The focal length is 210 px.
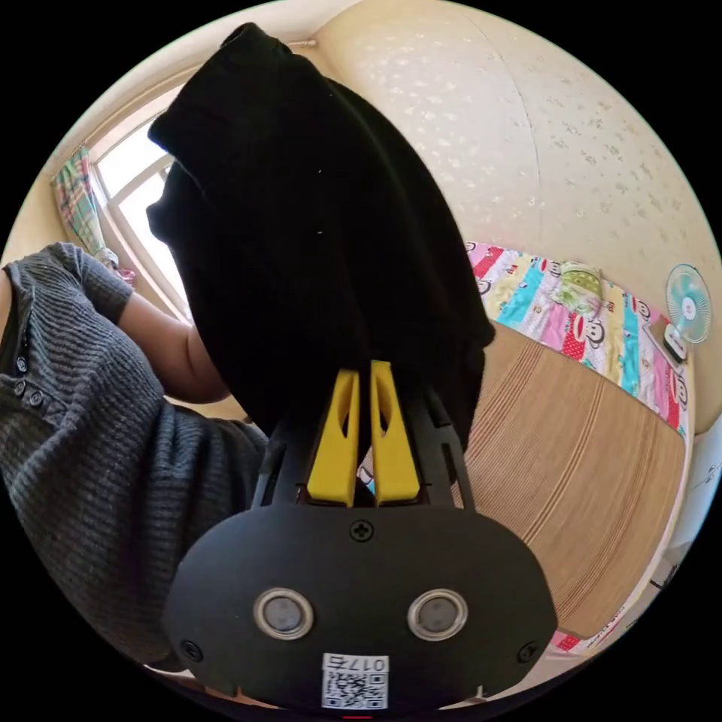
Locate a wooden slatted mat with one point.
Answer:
(594, 466)

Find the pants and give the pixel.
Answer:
[316,226]

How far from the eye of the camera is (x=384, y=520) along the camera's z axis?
48mm
